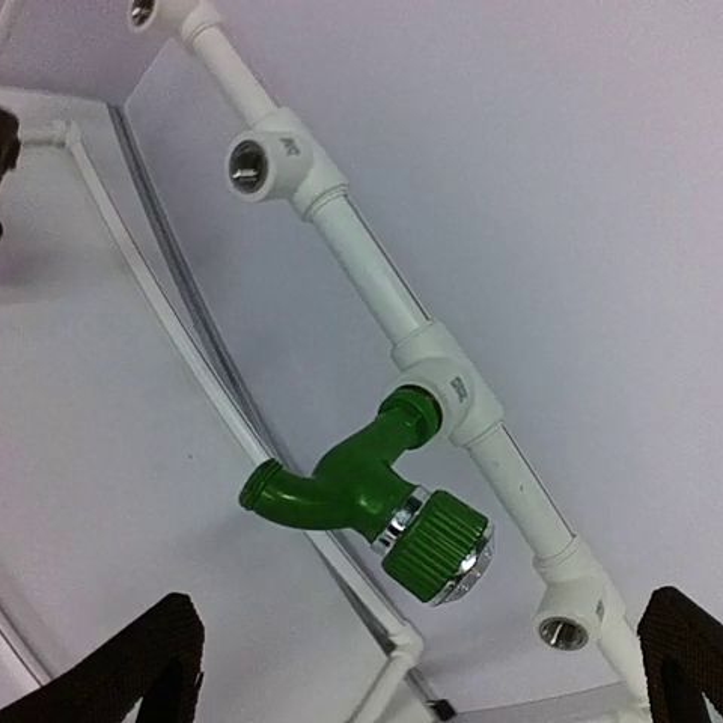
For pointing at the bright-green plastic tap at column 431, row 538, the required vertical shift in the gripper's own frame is down.
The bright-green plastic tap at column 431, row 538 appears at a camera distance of 17 centimetres.
